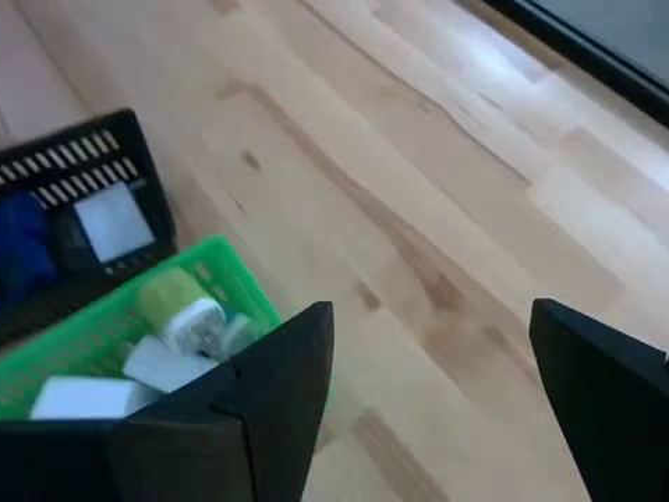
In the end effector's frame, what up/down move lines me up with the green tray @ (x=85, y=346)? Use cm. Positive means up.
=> -7.4
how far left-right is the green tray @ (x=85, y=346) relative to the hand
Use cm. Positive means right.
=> -17.5
